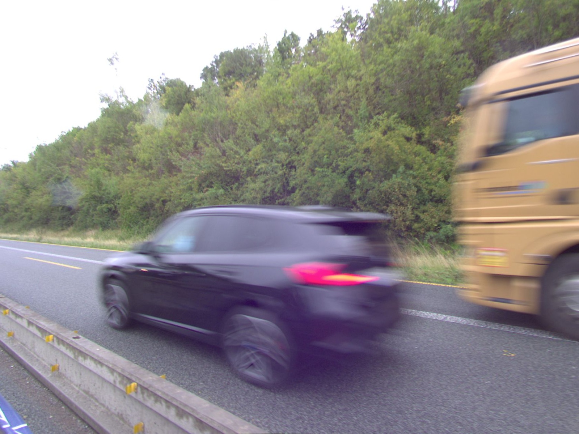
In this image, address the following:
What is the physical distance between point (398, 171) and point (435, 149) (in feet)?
9.48

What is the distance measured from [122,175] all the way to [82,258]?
16678 mm

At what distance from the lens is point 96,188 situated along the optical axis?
92.1 feet

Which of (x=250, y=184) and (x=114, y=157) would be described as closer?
(x=250, y=184)

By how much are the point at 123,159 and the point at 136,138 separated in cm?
281

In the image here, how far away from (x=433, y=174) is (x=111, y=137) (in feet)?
117

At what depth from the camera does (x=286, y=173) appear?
16618mm

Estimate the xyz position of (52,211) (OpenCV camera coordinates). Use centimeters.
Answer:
(-2323, -54, 3462)

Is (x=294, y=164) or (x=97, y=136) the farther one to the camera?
(x=97, y=136)

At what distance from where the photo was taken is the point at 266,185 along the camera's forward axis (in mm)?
16732

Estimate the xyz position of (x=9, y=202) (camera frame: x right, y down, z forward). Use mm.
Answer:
(-34347, -1751, 43118)

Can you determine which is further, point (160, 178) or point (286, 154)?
point (160, 178)

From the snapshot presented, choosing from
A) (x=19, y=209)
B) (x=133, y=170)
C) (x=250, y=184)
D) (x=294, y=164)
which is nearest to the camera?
(x=294, y=164)

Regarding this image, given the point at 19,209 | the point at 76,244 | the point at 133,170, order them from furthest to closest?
the point at 19,209
the point at 133,170
the point at 76,244

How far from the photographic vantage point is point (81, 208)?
98.2 feet

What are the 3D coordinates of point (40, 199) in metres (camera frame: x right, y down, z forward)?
(-25.51, -1.73, 36.11)

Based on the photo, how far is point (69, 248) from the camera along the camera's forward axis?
20539 mm

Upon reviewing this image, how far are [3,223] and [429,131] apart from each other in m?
53.4

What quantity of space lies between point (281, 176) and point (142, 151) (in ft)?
55.3

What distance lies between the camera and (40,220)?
3577 cm

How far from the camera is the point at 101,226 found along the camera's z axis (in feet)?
89.7

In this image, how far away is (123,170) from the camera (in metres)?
32.6

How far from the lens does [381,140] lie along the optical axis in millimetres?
12519
